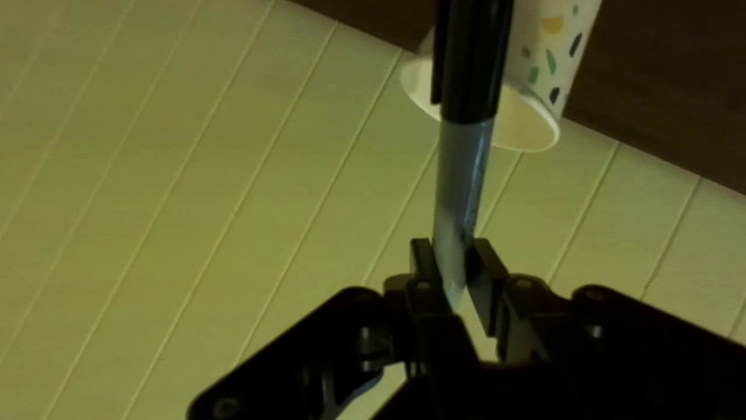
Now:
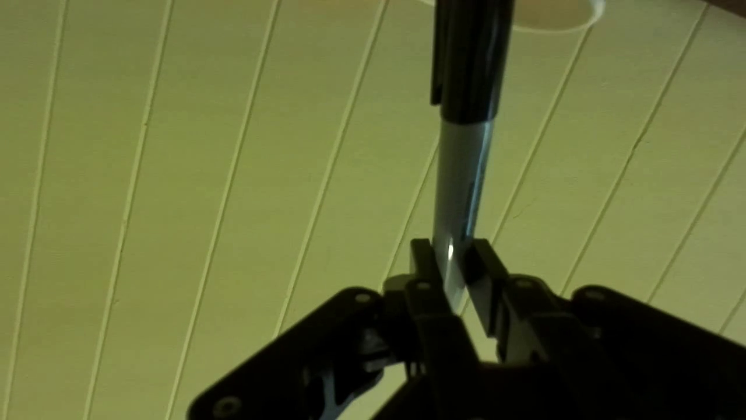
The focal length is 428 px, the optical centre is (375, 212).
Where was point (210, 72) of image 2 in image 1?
[297, 180]
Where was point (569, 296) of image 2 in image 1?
on the gripper
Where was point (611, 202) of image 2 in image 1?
hidden
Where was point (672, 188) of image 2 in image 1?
hidden
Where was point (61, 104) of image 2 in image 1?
[182, 190]
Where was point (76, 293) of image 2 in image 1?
[136, 347]
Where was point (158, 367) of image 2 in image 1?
out of view
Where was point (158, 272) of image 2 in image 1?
[210, 339]
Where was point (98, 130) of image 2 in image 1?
[202, 212]
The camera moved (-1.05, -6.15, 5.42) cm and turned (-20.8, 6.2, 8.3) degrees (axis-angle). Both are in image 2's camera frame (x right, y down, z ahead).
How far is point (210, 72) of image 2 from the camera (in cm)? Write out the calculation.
In image 1: (297, 180)
Lens distortion: small
Without the rotation = (297, 180) rotated by (20.8, -6.2, -8.3) degrees = (221, 26)
Parallax in y = 26 − 72 = -46 px
Pixels from centre = 26 − 212 = -186 px
Depth = (focal length × move down − pixels from centre × move ahead) ÷ parallax = (428 × (-6.15) − (-186) × 5.42) ÷ (-46) = (-2632.2 − (-1008.12)) ÷ (-46) = -1624.08 ÷ (-46) = 35.3 cm
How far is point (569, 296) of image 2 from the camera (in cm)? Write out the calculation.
In image 1: it moves with the camera, so can't triangulate
Depth ≈ 40.9 cm
